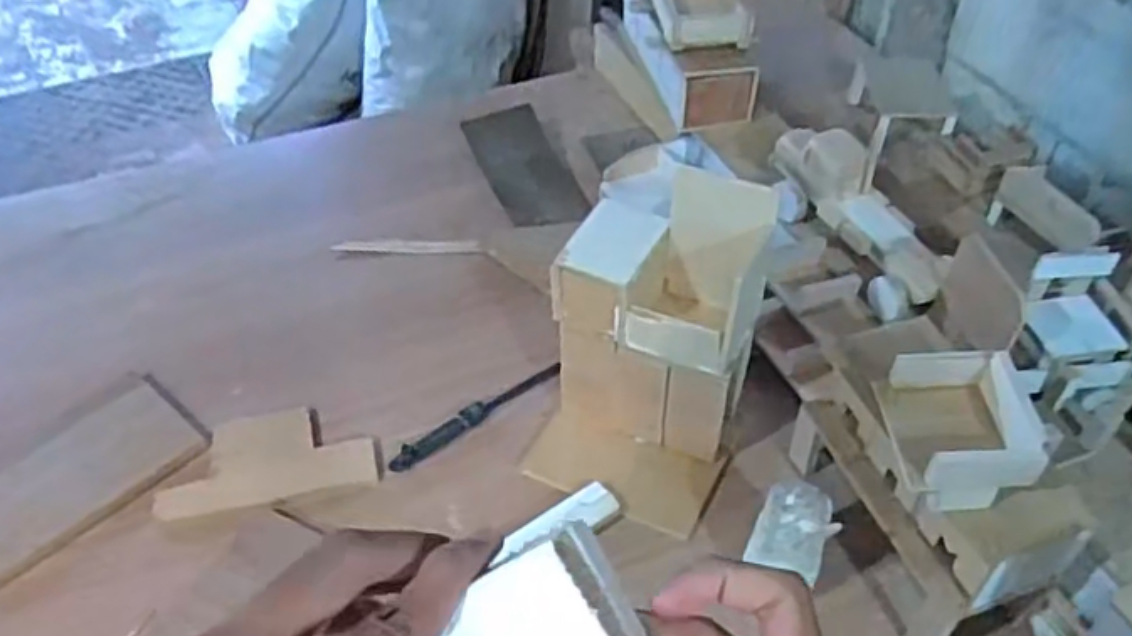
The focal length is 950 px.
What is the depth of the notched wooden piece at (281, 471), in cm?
93.0
